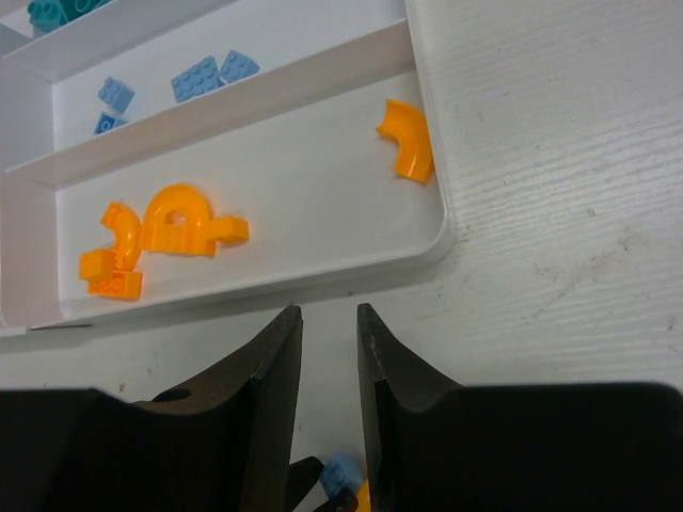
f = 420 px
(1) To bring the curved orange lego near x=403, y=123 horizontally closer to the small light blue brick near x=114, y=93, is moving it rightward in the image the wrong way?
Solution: yes
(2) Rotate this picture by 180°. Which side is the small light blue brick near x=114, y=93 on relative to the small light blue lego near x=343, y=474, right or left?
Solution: right
